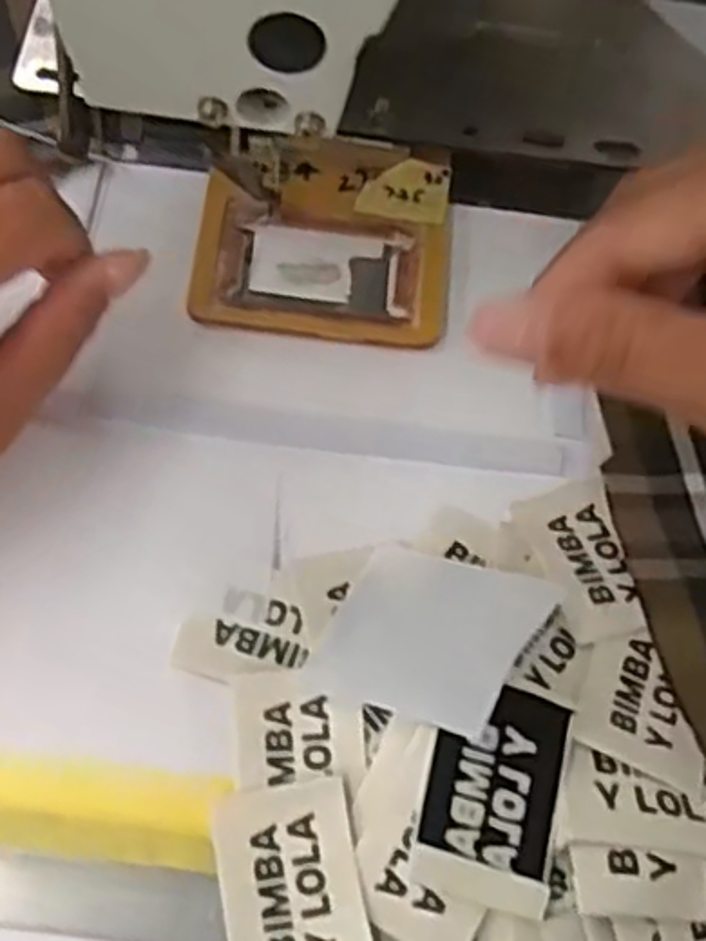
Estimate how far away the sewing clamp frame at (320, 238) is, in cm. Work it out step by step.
Edge pixels: (194, 243), (451, 242)
Physical size ~ 8.5 cm
Size in pixels = sqrt((451 - 194)**2 + (243 - 242)**2) = 257 px
Focal length ~ 1040 px
Distance = focal length * physical size / size in pixels = 1040 * 8.5 / 257 = 34.4 cm
